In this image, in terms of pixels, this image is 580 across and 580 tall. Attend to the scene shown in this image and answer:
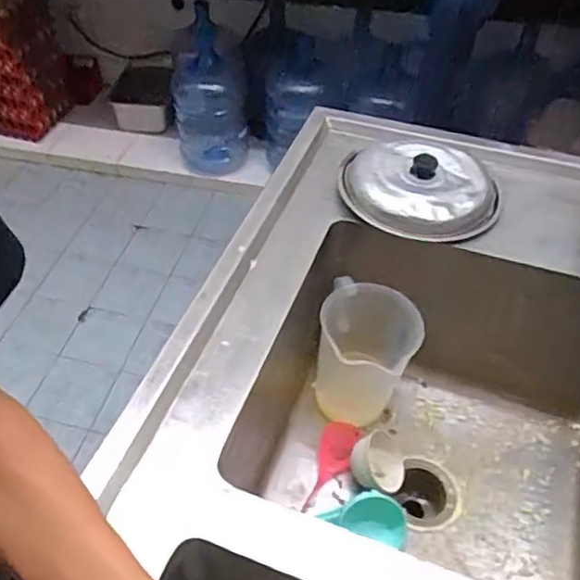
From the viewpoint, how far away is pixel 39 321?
187.3 cm

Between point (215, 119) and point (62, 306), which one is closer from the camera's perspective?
point (62, 306)

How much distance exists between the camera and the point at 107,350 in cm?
180.5

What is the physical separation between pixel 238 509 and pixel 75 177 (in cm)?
200.9

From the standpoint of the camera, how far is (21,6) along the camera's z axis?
6.956 ft

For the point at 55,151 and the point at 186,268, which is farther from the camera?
the point at 55,151

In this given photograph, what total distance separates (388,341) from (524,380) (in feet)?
0.773

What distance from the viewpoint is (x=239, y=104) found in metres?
2.185

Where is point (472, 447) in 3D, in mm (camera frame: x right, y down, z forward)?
(290, 250, 1024)

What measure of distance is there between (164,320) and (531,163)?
45.34 inches

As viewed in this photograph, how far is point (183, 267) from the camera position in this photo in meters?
2.065

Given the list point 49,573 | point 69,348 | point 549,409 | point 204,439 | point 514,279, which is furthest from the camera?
point 69,348

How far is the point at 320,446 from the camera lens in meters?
1.003

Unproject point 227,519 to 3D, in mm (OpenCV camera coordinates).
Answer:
(-64, 232, 632)

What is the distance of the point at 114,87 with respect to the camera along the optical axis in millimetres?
2425

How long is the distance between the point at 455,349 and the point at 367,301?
0.195 m

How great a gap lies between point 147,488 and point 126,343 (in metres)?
1.225

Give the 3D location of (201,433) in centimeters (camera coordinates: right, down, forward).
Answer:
(-10.0, 16.1, 69.7)

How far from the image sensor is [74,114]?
2.400 m

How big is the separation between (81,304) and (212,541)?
1.449 meters

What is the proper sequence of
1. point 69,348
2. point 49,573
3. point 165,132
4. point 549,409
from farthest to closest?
point 165,132 > point 69,348 > point 549,409 > point 49,573

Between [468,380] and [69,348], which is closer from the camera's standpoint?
[468,380]

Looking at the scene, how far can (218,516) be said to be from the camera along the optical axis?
24.89 inches
